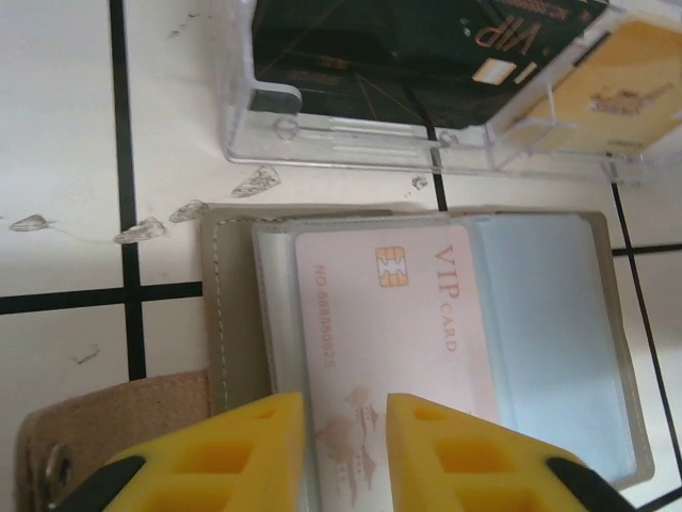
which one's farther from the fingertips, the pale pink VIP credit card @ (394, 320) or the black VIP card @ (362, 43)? the black VIP card
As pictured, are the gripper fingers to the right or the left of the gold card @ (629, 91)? left
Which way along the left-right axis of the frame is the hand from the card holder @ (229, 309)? right
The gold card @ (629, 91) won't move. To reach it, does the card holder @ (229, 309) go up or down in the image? up
